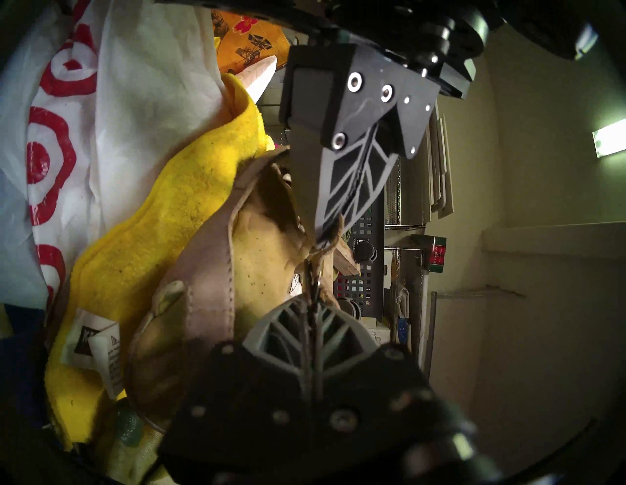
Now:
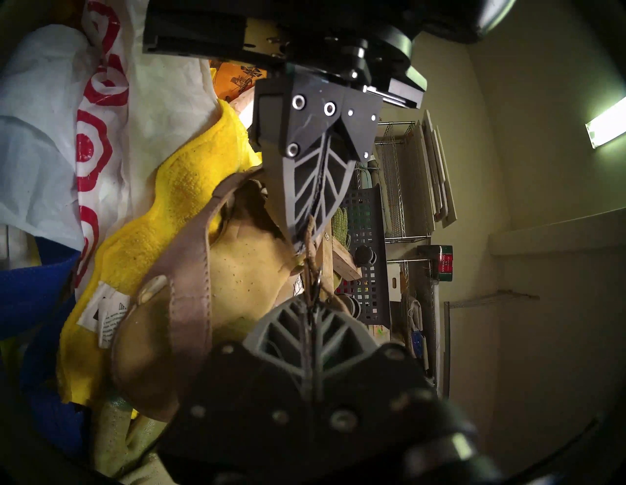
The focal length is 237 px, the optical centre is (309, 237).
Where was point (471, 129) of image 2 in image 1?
[477, 121]
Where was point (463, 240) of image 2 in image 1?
[456, 233]
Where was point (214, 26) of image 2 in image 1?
out of view
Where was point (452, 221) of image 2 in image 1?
[448, 213]
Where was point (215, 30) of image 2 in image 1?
out of view
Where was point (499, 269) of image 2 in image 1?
[489, 265]
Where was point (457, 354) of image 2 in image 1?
[440, 343]
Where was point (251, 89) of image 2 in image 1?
[260, 63]
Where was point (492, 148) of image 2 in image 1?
[495, 143]
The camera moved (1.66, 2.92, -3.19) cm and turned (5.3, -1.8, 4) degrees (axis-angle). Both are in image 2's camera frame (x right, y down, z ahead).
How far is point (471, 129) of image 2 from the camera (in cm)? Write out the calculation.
In image 1: (477, 121)
Lens distortion: too large to triangulate
Estimated depth ≈ 256.3 cm
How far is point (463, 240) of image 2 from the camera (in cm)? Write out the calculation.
In image 1: (456, 233)
Lens distortion: too large to triangulate
Estimated depth ≈ 244.3 cm
